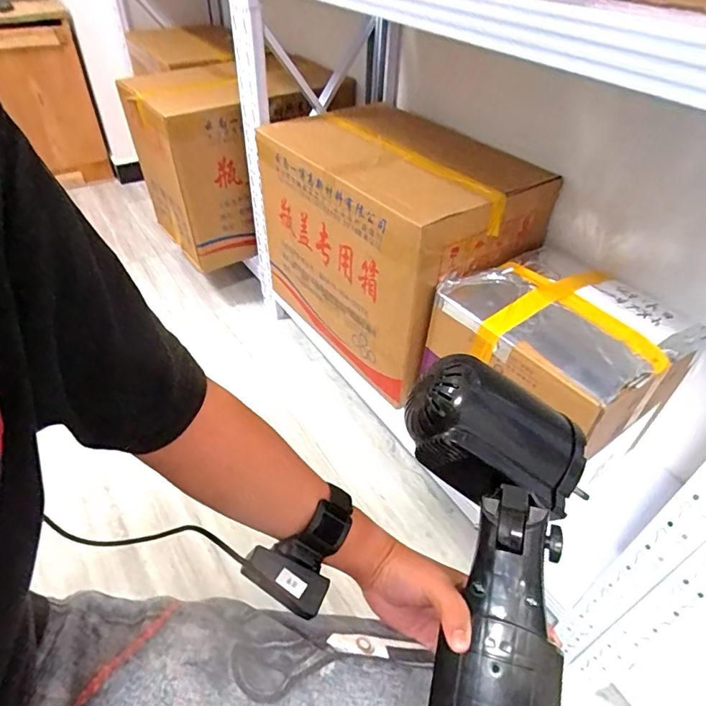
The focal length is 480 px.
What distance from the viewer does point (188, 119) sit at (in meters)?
1.221

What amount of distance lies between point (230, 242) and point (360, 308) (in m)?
0.601

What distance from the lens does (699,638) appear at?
0.612 meters

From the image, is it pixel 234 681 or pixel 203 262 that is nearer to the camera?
pixel 234 681

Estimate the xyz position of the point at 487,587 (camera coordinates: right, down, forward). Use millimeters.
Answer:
(104, 182, 375)

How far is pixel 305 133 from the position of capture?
3.782ft

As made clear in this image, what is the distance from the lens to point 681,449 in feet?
3.364

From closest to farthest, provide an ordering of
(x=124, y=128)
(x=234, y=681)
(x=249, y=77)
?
1. (x=234, y=681)
2. (x=249, y=77)
3. (x=124, y=128)

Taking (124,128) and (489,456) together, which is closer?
(489,456)

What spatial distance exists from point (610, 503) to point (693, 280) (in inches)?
20.95

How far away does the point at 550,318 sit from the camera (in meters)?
0.818

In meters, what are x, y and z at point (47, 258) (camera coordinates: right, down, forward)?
(-0.163, -0.050, 0.258)

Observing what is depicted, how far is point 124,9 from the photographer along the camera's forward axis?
1.798m

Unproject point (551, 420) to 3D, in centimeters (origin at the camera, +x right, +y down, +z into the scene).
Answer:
(19.8, 6.8, 48.3)

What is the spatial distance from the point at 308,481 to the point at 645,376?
1.960 feet

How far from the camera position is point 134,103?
133.4cm

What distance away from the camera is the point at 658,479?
3.483 feet

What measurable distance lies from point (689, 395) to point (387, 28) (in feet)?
3.476

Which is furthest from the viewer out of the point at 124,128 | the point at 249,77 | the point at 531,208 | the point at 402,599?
the point at 124,128

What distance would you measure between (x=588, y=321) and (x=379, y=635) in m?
0.628

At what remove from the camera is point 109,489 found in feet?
3.549

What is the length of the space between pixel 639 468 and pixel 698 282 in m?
0.448

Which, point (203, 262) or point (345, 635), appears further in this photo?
point (203, 262)
